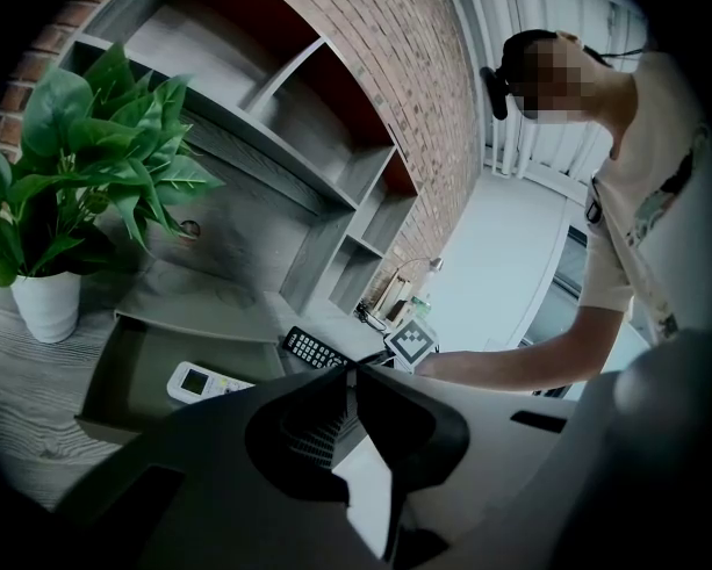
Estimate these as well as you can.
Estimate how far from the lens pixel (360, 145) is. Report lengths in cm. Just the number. 44.8
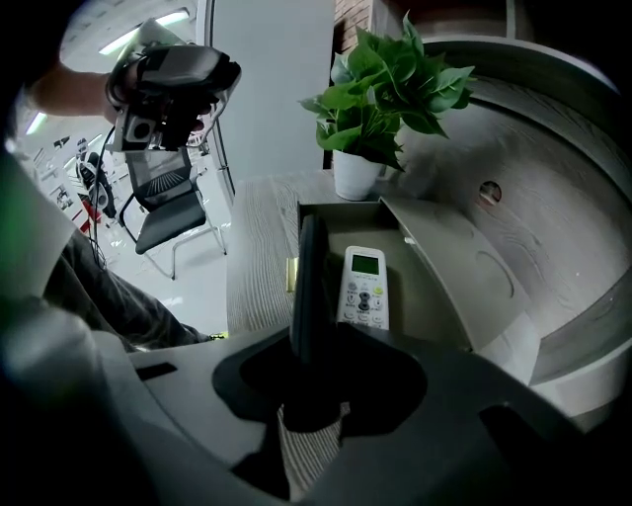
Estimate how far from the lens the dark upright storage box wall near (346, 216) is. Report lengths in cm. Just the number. 24.0
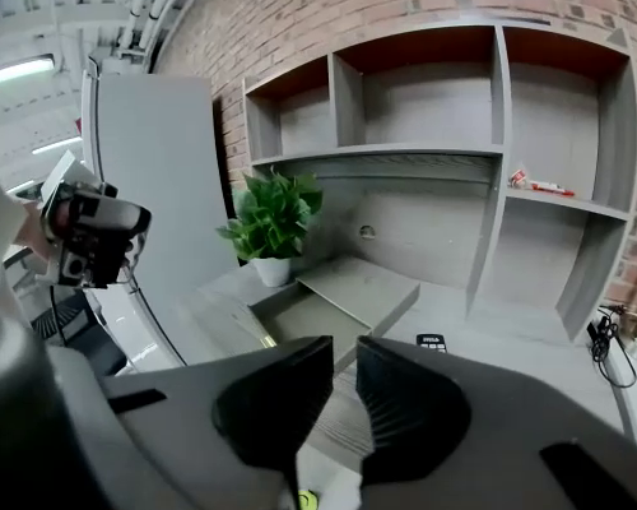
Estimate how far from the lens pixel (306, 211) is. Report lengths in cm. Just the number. 37.3
